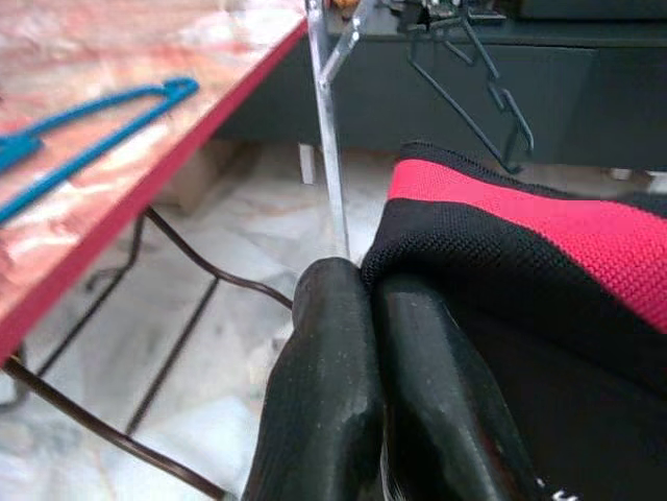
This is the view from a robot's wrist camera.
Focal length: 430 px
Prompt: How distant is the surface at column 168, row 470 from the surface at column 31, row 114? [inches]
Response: The distance is about 24.4 inches.

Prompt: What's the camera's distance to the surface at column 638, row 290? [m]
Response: 0.070 metres from the camera.

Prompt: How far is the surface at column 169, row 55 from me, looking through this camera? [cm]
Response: It's roughly 48.9 centimetres from the lens.

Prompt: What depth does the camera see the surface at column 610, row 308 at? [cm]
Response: Around 7.3 centimetres.

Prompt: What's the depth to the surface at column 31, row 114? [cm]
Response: The surface at column 31, row 114 sits about 37.0 centimetres away.

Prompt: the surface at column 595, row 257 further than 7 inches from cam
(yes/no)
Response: no

